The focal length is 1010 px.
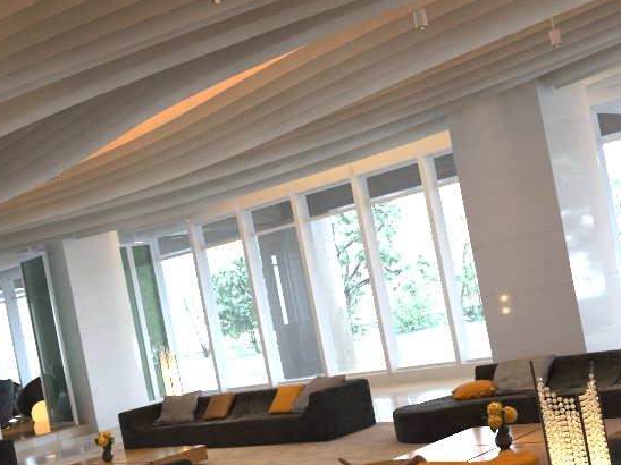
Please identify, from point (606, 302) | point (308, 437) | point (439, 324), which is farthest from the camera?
point (439, 324)

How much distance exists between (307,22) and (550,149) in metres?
5.02

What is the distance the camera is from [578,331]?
11.6 metres

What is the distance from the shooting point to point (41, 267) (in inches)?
715

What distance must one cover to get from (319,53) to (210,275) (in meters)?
10.4

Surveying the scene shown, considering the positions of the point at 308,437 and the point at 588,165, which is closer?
the point at 308,437

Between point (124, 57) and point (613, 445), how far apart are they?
4613mm

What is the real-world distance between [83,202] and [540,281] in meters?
6.41

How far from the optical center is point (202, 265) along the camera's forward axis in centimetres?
1941

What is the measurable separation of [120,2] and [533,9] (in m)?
3.66

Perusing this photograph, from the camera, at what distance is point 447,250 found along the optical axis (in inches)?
624

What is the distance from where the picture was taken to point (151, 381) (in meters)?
19.5

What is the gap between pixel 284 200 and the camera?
58.9ft

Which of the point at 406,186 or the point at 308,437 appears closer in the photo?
the point at 308,437

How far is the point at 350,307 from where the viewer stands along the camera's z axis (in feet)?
56.5

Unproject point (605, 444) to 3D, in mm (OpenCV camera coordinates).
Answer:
(1177, 845, 4004)

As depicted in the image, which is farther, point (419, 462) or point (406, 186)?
point (406, 186)

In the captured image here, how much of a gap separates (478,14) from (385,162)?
774 cm

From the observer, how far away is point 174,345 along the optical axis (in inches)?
798

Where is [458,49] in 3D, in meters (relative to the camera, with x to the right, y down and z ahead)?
(1.31, -1.62, 9.16)

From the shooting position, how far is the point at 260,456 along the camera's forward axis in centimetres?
1097

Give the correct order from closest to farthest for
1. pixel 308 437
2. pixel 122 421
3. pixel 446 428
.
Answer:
1. pixel 446 428
2. pixel 308 437
3. pixel 122 421

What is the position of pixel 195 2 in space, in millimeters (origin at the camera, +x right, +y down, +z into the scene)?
(-736, -1465, 6552)
